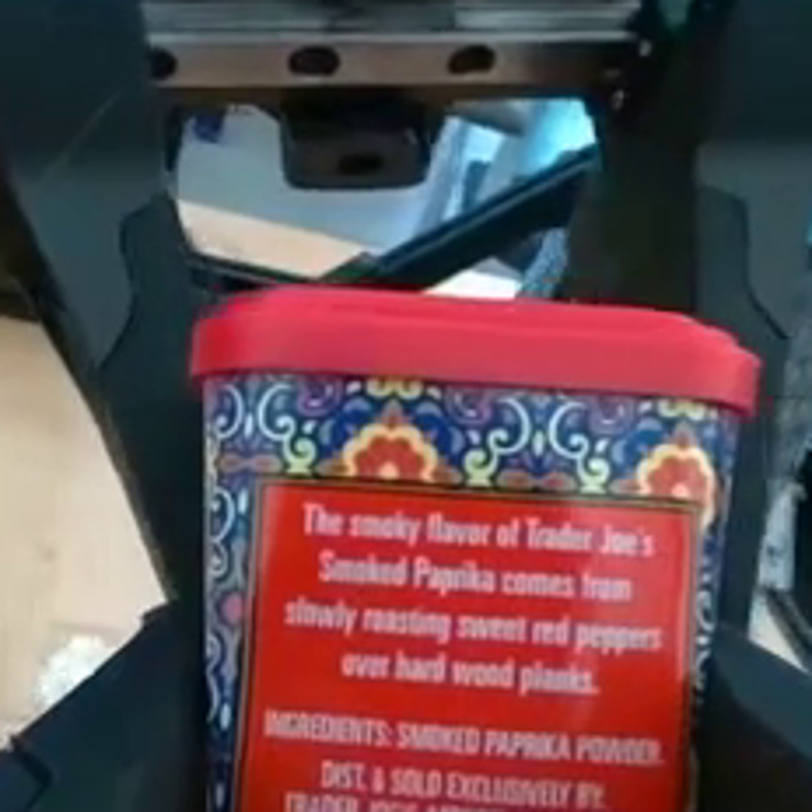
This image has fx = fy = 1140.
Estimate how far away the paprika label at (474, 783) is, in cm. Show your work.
Actual size ~ 3.4 cm
Edge pixels: (240, 771), (688, 795)
Size in pixels = sqrt((688 - 240)**2 + (795 - 771)**2) = 449 px
Depth = focal length * actual size / size in pixels = 1140 * 3.4 / 449 = 8.6 cm
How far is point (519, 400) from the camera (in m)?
0.09
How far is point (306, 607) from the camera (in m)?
0.09
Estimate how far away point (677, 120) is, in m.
0.13
